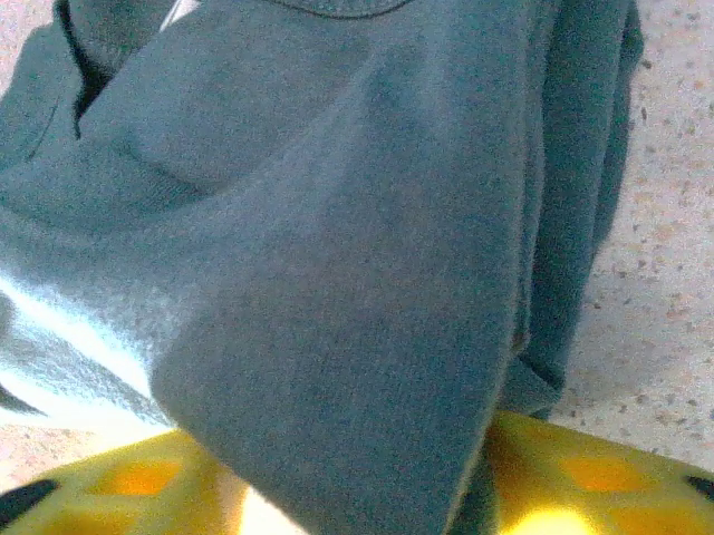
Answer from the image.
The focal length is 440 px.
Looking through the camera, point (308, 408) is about 6.8 cm away.
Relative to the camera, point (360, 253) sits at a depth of 7.7 cm.
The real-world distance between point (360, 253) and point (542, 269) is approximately 6.1 cm.
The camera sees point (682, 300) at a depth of 10.6 cm.
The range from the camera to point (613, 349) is 11.2 cm.
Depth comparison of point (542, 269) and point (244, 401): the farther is point (542, 269).
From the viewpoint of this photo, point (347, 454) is 6.5 cm away.
